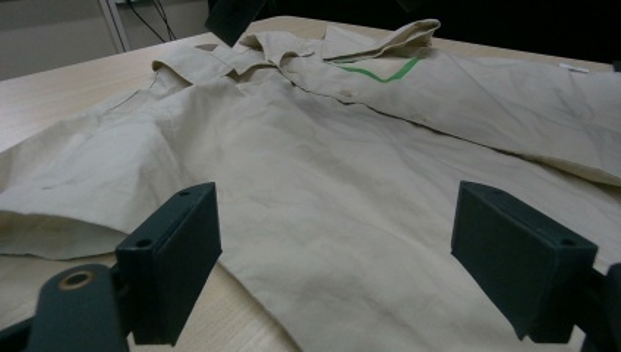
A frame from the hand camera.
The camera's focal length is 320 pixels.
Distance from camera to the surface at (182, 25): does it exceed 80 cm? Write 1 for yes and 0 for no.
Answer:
1
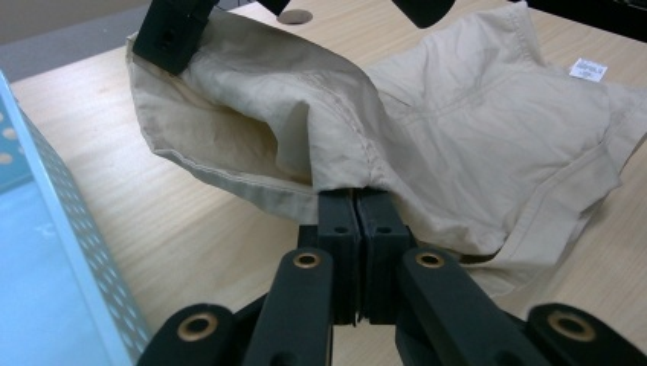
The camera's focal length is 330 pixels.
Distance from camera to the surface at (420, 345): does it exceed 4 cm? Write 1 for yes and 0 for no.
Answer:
1
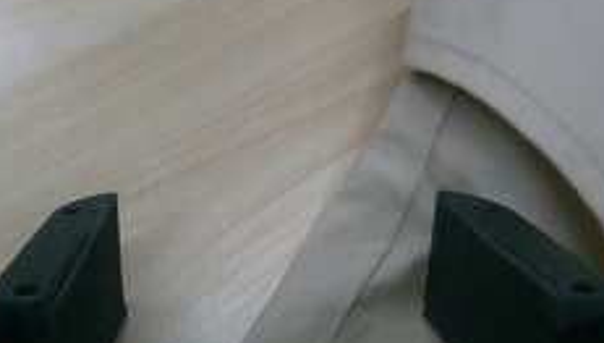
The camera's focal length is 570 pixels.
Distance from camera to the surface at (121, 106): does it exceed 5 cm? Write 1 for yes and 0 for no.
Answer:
1
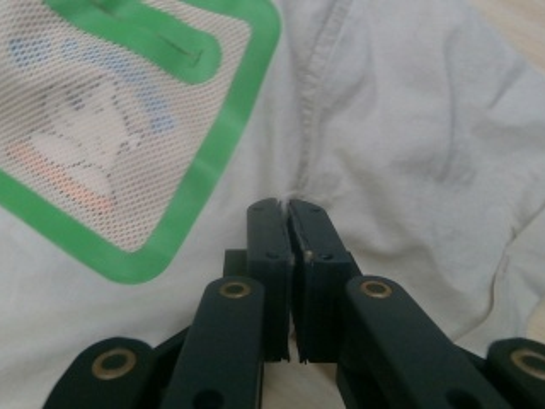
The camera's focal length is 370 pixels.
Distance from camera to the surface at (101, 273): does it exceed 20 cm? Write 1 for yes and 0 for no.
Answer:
0
